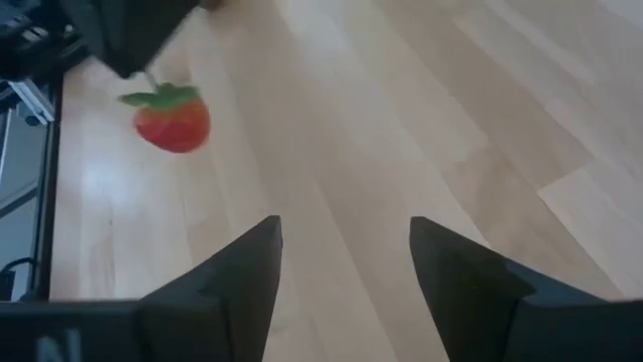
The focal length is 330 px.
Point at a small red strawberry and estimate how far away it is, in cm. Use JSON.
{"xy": [173, 123], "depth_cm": 12.1}
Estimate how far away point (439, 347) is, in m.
0.207
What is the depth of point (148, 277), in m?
0.311
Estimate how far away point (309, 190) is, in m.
0.288
